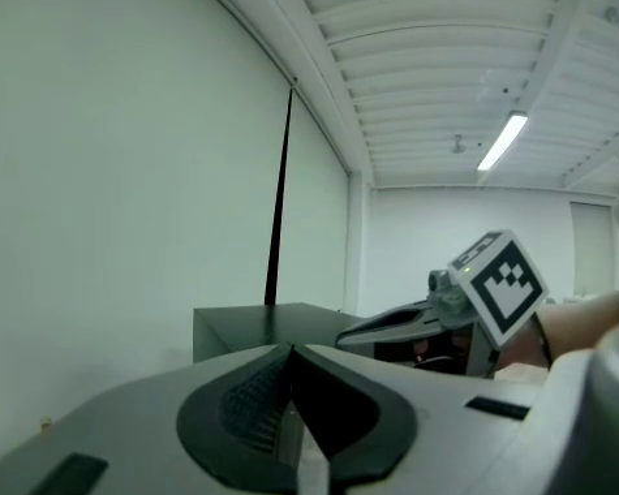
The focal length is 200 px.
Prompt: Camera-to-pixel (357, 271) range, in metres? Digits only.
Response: 2.786

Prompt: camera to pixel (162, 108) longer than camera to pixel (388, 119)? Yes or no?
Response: no

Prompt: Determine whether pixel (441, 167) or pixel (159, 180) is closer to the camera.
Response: pixel (159, 180)

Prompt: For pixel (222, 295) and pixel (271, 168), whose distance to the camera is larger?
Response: pixel (271, 168)

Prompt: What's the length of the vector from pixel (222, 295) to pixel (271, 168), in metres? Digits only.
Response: 0.798

